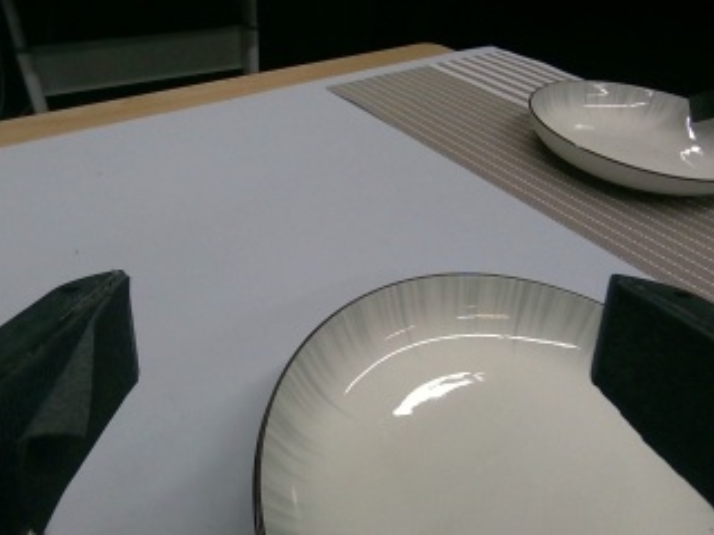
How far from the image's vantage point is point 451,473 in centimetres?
18.8

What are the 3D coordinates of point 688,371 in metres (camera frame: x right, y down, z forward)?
(0.051, 0.016, 0.078)

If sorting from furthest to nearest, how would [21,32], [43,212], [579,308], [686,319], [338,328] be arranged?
1. [21,32]
2. [43,212]
3. [579,308]
4. [338,328]
5. [686,319]

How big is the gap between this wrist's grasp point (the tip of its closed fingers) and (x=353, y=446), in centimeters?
9.5

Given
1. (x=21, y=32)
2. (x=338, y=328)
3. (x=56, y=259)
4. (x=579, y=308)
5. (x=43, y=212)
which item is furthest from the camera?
(x=21, y=32)

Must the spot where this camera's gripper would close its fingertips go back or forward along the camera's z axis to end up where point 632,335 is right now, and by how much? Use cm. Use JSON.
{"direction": "back", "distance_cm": 2.6}

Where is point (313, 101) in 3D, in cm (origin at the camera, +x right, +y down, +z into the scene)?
(-4.2, -15.9, 46.2)

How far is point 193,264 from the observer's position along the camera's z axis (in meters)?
0.270

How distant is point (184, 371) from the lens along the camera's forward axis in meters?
0.215

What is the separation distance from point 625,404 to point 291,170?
30.3cm

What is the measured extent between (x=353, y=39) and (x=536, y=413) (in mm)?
1556

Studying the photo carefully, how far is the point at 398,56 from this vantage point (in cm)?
64.0

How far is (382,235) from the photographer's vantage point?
0.311 meters

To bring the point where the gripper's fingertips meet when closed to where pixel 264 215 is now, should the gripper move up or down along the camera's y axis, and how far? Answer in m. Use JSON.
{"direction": "up", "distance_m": 0.042}

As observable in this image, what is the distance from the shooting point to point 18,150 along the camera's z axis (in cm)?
34.3

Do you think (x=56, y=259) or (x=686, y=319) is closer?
(x=686, y=319)

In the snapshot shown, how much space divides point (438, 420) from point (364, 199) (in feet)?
0.587

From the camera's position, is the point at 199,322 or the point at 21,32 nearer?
the point at 199,322

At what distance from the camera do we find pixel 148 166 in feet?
1.132

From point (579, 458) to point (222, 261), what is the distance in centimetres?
19.8

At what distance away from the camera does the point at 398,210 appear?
334mm

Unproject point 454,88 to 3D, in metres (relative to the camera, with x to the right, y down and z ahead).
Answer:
(0.101, -0.189, 0.519)

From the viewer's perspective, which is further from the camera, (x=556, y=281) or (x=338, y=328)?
(x=556, y=281)

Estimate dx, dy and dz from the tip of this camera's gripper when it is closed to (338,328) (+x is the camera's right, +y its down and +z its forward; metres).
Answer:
(-0.008, 0.017, 0.085)

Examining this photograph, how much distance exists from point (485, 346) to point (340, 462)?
0.285 ft

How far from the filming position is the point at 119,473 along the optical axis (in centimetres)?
17.7

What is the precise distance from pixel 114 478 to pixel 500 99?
480 millimetres
